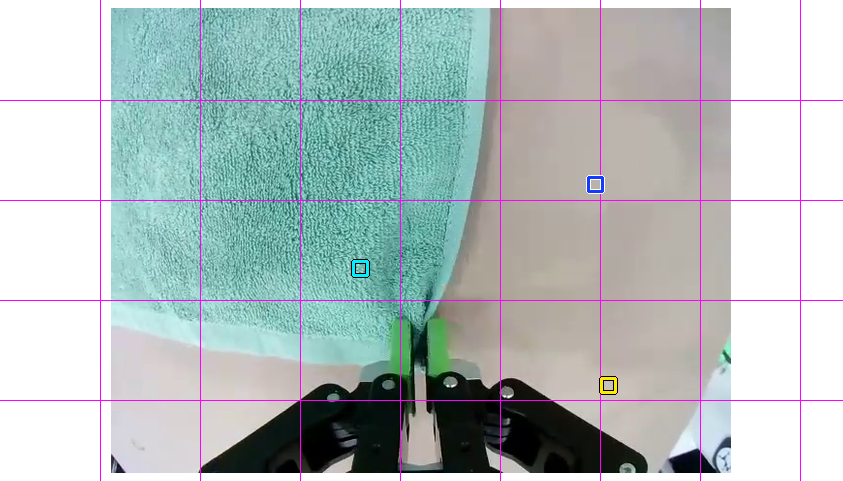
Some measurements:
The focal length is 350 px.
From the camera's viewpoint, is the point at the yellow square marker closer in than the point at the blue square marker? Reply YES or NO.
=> NO
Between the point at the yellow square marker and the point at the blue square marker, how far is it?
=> 11.7cm
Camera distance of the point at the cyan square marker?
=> 15.2cm
